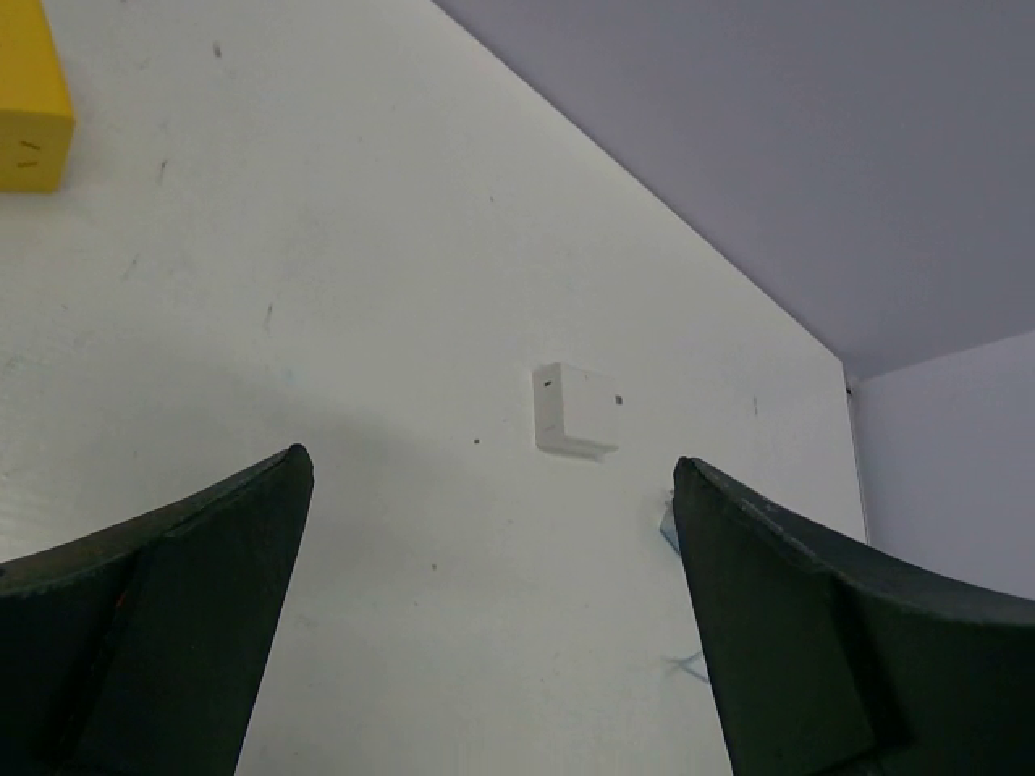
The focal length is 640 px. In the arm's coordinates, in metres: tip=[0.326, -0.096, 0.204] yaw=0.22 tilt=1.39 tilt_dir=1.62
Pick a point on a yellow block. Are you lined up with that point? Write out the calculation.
Yellow block: pixel (28, 122)
Where the gripper would land if it went straight down: (211, 565)
Offset right in the image: about -0.114 m
Offset up in the image: about 0.136 m
Image right, in the arm's axes = (cos(yaw), sin(yaw)) = (cos(0.22), sin(0.22)) = (0.976, 0.218)
Image up, in the arm's axes = (-sin(yaw), cos(yaw)) = (-0.218, 0.976)
Move = offset right * image right + offset up * image up = -0.114 * (0.976, 0.218) + 0.136 * (-0.218, 0.976) = (-0.141, 0.108) m
Target = tip + move = (0.326, -0.096) + (-0.141, 0.108) = (0.185, 0.012) m
Distance to move = sqrt((-0.141)^2 + 0.108^2) = 0.178 m
Lined up (within 0.02 m)? 0.178 >= 0.02, so no
